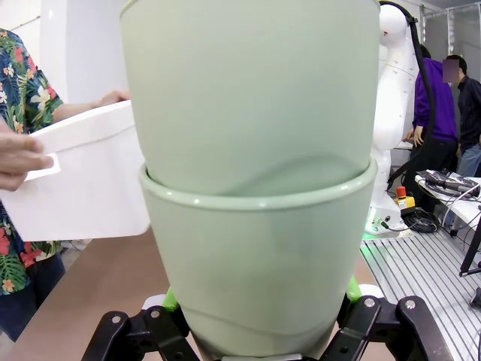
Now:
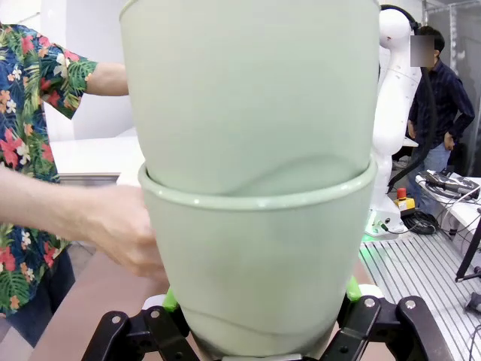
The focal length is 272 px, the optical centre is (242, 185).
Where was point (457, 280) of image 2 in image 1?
[461, 275]
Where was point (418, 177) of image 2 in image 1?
[417, 177]
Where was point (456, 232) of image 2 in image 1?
[458, 230]
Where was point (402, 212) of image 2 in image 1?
[402, 210]
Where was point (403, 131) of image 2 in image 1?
[402, 127]
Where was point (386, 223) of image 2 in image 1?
[386, 221]
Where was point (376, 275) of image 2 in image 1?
[377, 273]
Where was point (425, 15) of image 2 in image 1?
[423, 20]
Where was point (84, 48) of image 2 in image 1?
[83, 51]
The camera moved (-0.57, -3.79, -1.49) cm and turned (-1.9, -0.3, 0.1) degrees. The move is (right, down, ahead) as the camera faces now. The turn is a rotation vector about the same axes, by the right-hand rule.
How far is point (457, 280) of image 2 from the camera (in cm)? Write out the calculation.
Same point in image 1: (461, 275)
Lens distortion: too large to triangulate
Estimated depth ~ 49.7 cm
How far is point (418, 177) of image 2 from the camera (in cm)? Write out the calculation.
Same point in image 1: (417, 177)
Lens distortion: too large to triangulate
Estimated depth ~ 106.2 cm
